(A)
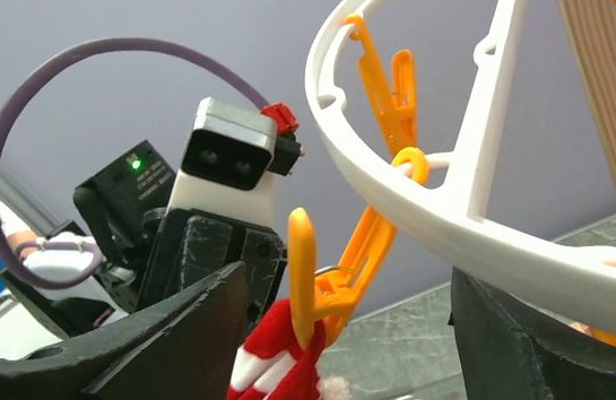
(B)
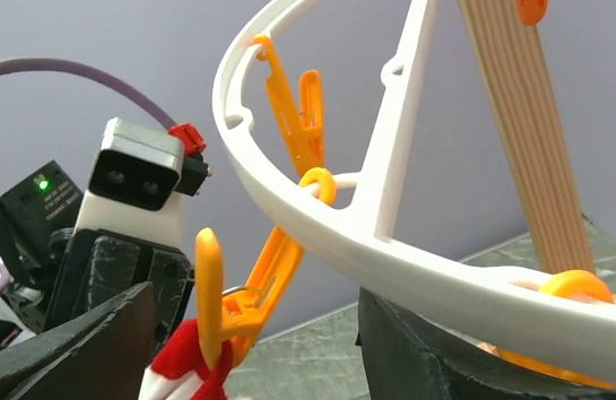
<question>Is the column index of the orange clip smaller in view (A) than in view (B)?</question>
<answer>no</answer>
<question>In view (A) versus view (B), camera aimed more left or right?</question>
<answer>left</answer>
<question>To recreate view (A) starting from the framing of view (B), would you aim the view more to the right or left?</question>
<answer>left</answer>
